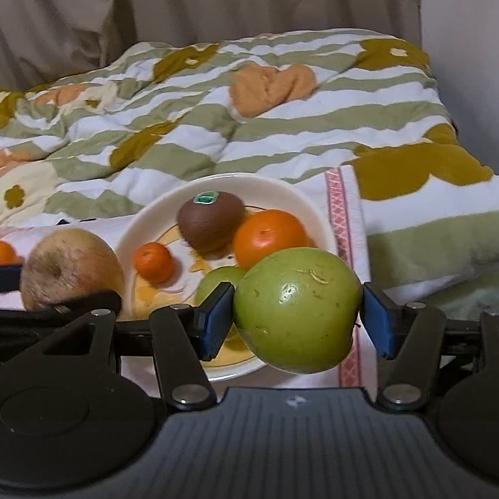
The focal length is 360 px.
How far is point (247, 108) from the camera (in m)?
0.808
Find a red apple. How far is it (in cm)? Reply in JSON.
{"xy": [70, 271], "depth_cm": 17.7}
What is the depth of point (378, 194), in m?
0.484
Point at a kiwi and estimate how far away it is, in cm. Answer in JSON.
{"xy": [210, 220], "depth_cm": 29.8}
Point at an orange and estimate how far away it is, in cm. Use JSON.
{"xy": [270, 238], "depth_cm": 26.2}
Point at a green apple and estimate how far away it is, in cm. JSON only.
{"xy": [297, 309], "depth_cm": 11.4}
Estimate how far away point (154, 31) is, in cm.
123.4
